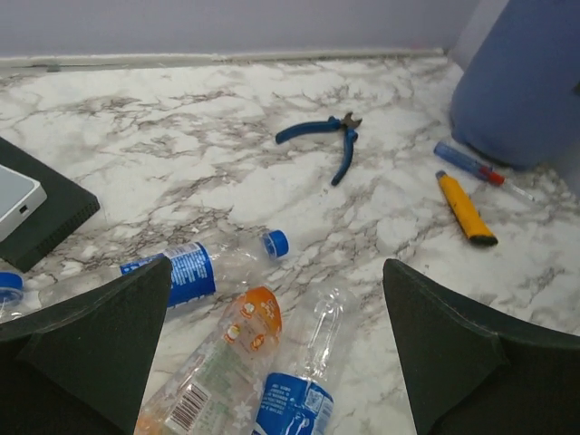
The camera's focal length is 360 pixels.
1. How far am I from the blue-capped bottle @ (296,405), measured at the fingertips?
About 7.3 in straight-line.
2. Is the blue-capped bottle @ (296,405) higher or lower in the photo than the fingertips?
In the photo, the blue-capped bottle @ (296,405) appears lower than the fingertips.
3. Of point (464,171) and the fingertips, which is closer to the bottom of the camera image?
The fingertips are closer to the bottom edge than point (464,171).
